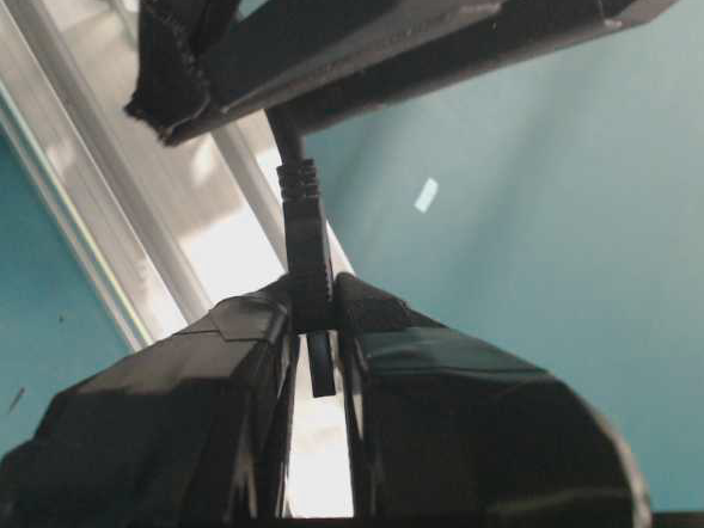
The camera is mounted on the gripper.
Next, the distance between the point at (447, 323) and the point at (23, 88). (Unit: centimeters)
15.1 centimetres
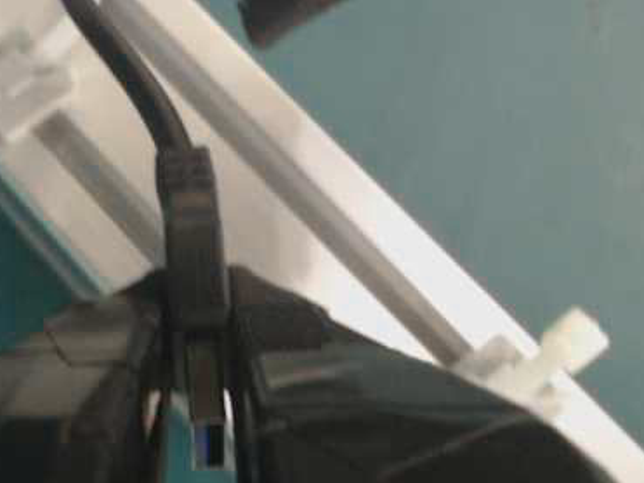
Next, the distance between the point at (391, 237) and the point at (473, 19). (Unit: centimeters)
8.2 centimetres
